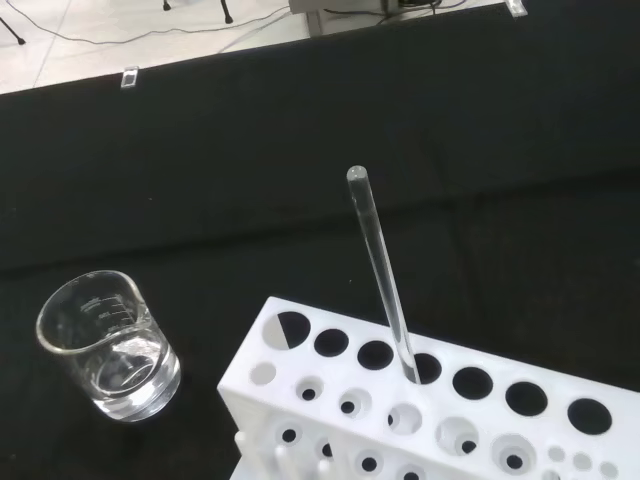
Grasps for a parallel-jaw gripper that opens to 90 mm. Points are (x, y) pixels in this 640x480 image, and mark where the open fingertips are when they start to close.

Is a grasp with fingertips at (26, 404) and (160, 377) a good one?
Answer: No

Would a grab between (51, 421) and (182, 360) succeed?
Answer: No

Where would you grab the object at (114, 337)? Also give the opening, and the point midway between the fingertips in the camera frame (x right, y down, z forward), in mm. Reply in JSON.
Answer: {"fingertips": [[43, 375], [160, 298]], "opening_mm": 90, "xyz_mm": [-151, 66, 426]}

